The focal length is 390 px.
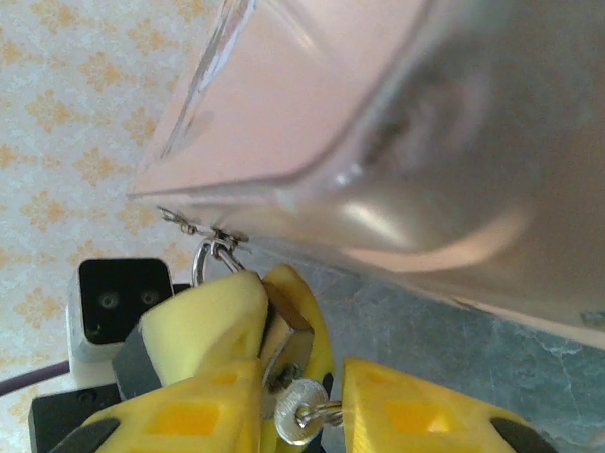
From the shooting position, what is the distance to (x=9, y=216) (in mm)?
538

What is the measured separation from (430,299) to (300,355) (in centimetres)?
11.5

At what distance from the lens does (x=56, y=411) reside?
0.432ft

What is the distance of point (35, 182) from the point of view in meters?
0.552

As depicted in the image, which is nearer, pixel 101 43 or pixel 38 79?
pixel 38 79

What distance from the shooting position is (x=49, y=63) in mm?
557

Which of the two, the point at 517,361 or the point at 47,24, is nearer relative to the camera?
the point at 517,361

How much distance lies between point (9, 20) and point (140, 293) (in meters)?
0.573

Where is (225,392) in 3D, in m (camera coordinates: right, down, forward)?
(-0.014, 0.031, 0.072)

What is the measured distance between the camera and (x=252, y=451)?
3.03 inches

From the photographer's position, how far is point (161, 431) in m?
0.067

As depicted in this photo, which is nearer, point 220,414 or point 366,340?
point 220,414

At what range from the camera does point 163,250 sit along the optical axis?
63.3cm

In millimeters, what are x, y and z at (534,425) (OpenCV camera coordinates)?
(91, 78, 152)

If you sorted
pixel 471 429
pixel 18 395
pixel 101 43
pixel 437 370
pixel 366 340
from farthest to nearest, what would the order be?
pixel 101 43 → pixel 18 395 → pixel 366 340 → pixel 437 370 → pixel 471 429

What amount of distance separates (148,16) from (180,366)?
672mm

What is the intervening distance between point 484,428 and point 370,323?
187mm

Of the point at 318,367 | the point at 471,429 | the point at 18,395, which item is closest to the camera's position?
the point at 471,429

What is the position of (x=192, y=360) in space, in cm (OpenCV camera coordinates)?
(-2.8, 3.4, 9.8)

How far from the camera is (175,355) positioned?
4.00 inches

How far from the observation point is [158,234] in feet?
2.066

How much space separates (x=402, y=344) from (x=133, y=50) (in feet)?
1.997

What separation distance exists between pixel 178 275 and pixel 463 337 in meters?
0.541
